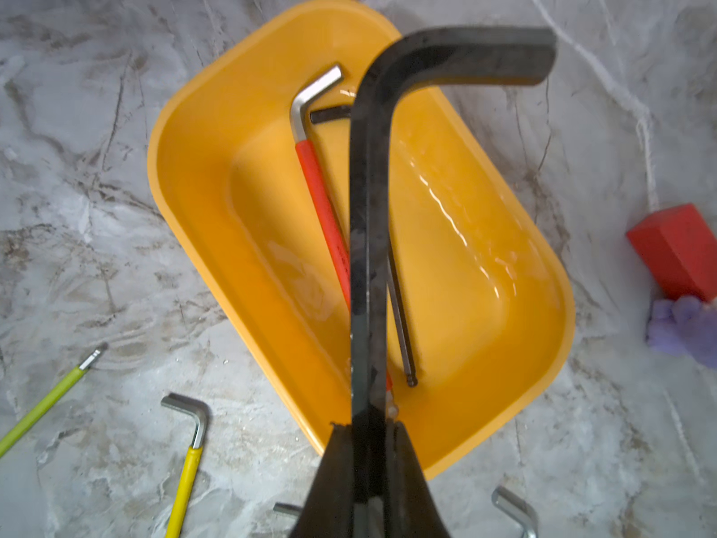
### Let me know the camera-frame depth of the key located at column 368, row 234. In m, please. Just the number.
0.07

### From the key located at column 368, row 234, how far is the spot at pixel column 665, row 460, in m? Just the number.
0.30

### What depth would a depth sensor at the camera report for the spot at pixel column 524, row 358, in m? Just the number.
0.19

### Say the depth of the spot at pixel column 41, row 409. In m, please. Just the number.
0.23

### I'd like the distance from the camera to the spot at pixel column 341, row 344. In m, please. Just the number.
0.22

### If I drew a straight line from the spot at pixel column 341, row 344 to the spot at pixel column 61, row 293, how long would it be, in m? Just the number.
0.22

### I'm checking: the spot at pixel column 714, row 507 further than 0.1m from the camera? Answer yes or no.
Yes.

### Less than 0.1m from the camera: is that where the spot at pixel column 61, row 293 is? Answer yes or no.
No.

